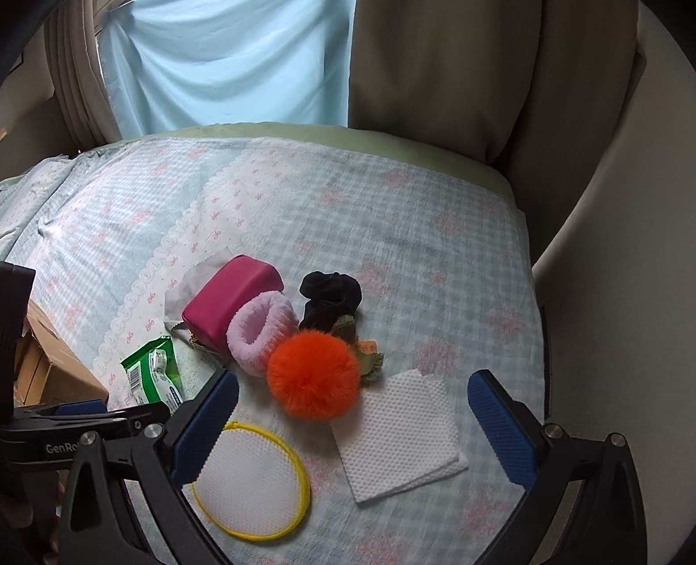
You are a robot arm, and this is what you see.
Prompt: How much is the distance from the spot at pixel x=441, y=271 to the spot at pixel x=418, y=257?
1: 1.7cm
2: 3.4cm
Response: 2

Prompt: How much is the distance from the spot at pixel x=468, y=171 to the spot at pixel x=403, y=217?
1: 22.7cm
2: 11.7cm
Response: 1

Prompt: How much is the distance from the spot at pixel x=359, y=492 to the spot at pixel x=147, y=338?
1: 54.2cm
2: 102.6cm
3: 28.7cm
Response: 3

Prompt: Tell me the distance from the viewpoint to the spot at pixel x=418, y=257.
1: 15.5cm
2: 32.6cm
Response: 2

